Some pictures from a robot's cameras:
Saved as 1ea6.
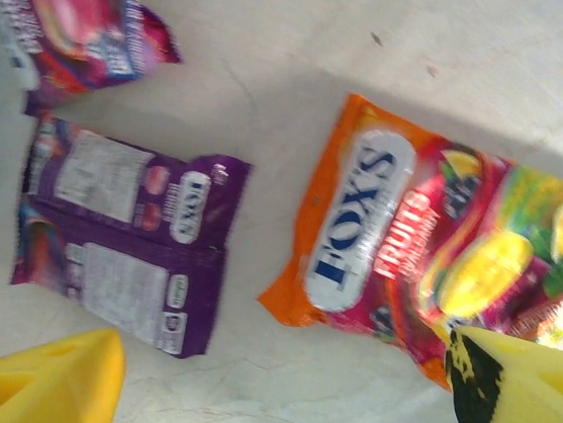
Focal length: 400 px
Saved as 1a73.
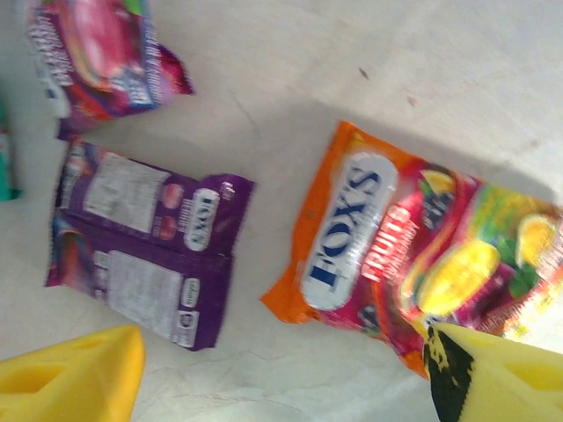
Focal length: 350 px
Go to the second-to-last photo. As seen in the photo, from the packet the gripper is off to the left.
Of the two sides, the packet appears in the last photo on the right.
